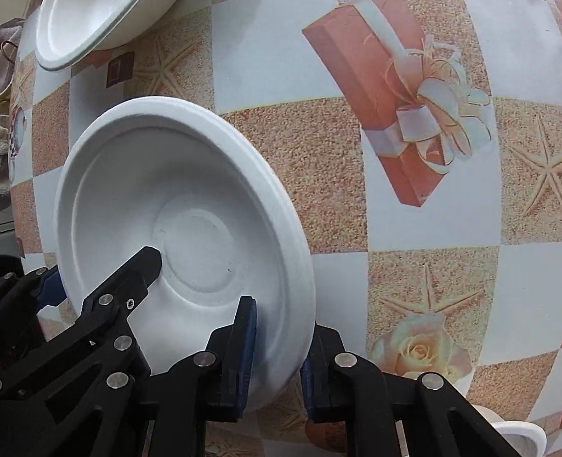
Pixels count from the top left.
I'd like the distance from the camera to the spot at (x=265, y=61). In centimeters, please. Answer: 11.9cm
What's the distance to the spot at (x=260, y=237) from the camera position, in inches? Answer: 4.9in
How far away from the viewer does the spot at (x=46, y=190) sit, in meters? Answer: 0.179m
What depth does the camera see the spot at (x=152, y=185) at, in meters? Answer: 0.138m
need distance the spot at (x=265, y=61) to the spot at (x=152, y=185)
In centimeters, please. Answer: 8.6cm
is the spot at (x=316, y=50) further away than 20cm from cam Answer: no
